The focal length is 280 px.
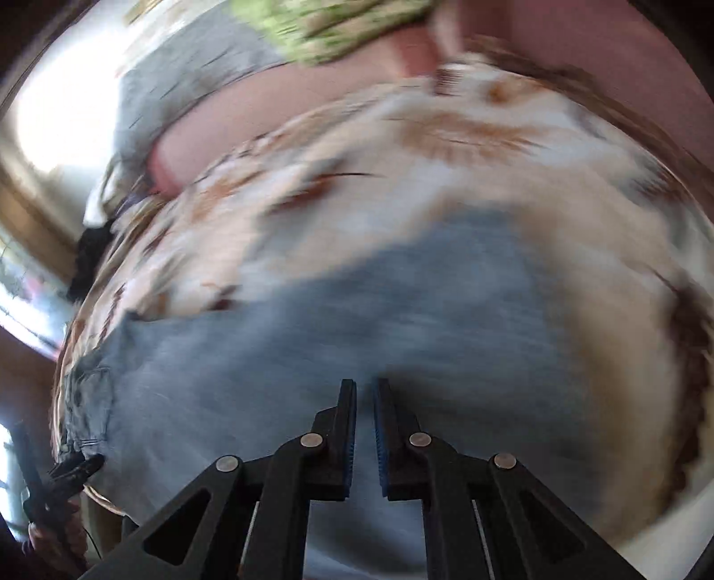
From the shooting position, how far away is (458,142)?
0.233m

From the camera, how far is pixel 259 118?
1.530 feet

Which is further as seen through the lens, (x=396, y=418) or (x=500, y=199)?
(x=500, y=199)

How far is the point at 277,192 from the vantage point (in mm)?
300

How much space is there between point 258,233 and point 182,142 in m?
0.525

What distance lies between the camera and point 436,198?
0.660 ft

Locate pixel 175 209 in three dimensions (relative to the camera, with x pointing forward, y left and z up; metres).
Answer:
(0.469, 0.411, 0.229)

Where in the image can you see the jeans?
(446, 312)

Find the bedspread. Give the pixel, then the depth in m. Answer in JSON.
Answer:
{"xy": [446, 147], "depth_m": 0.235}

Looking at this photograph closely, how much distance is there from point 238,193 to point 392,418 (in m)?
0.382

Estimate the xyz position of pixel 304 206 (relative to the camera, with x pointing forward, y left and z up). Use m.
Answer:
(0.258, 0.058, 0.108)

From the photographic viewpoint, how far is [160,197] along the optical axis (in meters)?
0.572

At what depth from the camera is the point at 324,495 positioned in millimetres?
66

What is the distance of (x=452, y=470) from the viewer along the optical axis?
0.063 m

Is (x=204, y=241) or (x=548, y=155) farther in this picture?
(x=204, y=241)

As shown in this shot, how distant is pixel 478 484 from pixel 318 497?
0.046 meters

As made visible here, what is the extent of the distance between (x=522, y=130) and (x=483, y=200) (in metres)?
0.146

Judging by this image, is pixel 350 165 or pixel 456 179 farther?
pixel 350 165

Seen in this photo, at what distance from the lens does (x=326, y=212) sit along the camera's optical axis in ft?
0.784
